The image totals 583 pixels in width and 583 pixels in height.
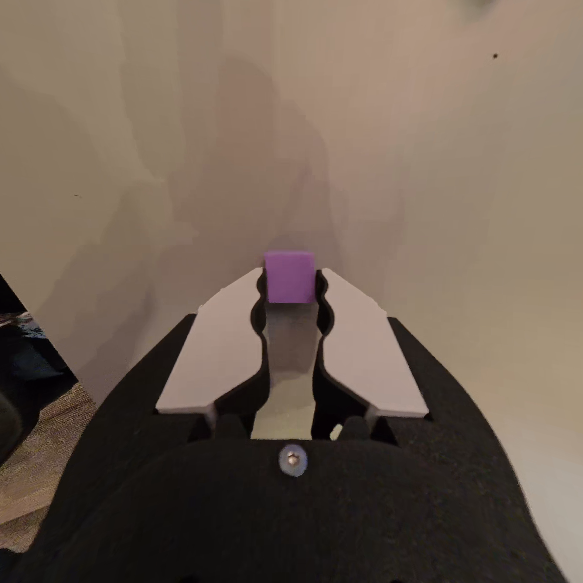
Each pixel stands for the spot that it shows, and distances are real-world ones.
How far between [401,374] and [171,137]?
162 mm

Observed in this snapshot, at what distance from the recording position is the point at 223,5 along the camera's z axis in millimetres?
122

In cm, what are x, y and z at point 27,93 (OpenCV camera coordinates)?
(-14.4, -10.8, 13.3)

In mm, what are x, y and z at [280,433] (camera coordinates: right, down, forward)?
(-8, 102, 176)

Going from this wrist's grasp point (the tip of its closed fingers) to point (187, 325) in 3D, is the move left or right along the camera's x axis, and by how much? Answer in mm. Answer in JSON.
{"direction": "left", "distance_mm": 38}

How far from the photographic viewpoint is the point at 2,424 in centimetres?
15.0

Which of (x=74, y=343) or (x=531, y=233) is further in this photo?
(x=74, y=343)

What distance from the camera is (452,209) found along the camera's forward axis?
139 mm

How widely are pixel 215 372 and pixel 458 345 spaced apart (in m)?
0.155

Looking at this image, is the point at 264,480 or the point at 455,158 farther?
the point at 455,158

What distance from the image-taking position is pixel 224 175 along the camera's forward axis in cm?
14.0

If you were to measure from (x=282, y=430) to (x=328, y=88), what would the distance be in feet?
0.698

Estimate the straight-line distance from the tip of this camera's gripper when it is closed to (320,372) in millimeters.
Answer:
79

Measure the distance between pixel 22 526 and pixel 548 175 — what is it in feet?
7.122

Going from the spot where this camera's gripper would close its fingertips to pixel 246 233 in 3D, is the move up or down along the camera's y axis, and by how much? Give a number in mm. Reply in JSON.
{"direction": "up", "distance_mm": 24}

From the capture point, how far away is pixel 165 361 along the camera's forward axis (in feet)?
0.242

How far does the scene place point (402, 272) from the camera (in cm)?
14.8

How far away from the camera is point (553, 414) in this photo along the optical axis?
0.164m

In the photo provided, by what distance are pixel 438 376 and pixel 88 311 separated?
19.7cm

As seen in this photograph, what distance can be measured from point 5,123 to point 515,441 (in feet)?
1.229

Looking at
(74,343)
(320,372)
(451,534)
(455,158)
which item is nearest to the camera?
(451,534)

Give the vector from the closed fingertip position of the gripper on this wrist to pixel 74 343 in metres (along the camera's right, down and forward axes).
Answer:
(-0.147, 0.045, 0.022)

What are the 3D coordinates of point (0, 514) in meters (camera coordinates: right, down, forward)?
(-1.397, 1.070, 1.174)

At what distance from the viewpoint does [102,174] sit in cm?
14.1

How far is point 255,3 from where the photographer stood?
0.121 m

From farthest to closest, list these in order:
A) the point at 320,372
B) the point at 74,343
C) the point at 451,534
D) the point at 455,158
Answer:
the point at 74,343
the point at 455,158
the point at 320,372
the point at 451,534

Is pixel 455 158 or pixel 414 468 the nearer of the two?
pixel 414 468
